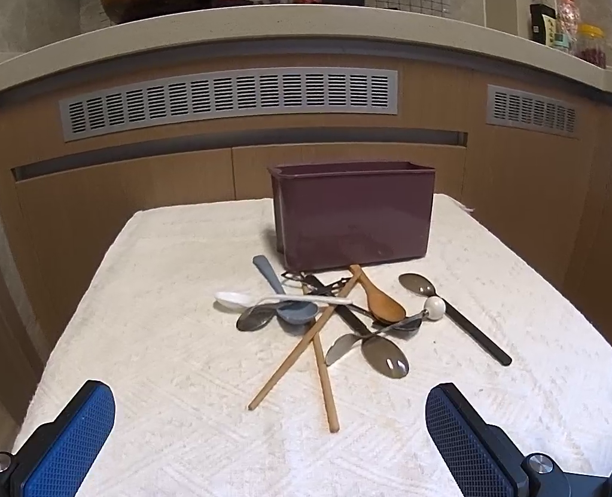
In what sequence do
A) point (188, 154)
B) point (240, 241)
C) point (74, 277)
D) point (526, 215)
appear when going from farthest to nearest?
point (526, 215), point (74, 277), point (188, 154), point (240, 241)

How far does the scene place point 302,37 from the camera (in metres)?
0.529

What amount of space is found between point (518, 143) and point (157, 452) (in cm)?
80.3

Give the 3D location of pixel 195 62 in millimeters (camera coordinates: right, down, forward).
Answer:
(-172, -309, 530)

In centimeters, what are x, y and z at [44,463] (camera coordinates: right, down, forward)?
(-6.0, 4.9, 5.8)

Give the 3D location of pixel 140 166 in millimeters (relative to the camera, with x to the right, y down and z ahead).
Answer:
(-287, -149, 590)

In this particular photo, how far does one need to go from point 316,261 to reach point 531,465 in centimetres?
34.5

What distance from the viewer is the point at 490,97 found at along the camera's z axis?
61.7 cm

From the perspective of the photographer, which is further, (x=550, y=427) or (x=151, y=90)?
(x=151, y=90)

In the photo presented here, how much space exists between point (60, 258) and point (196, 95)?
0.430 meters

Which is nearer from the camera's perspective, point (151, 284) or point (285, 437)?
point (285, 437)

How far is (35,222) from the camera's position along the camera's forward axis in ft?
1.944

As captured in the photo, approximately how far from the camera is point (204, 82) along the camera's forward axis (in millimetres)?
547

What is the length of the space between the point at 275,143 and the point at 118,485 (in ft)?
1.827

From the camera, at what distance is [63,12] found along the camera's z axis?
29.80 inches

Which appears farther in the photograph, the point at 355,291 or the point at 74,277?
the point at 74,277

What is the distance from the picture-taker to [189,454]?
203mm

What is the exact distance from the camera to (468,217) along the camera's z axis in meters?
0.570

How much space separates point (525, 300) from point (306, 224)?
0.261m

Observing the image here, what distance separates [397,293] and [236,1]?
103.8 cm

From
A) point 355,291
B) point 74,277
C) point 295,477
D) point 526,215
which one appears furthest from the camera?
point 526,215

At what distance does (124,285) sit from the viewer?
15.07 inches

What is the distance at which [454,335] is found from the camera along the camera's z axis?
31.4 centimetres
